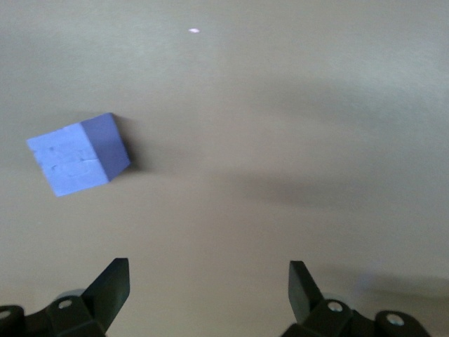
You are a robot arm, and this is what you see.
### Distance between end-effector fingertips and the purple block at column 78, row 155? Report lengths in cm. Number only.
17.5

